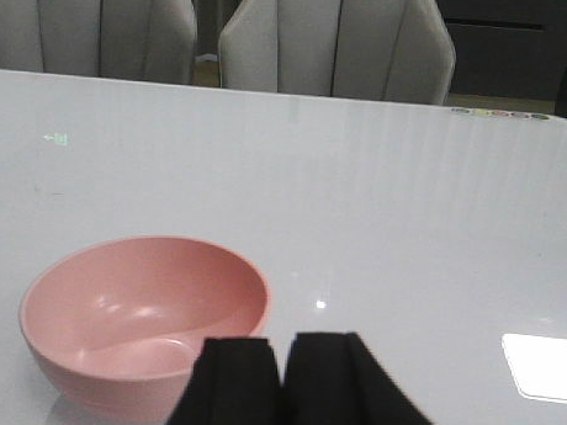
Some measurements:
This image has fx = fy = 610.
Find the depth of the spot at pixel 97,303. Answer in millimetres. 394 mm.
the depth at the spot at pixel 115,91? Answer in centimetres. 86.5 cm.
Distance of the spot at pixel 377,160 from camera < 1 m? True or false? True.
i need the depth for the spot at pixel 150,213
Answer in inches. 21.6 in.
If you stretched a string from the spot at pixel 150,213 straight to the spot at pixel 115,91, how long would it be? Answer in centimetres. 38.1 cm.
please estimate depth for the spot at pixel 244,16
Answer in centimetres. 124.3 cm.
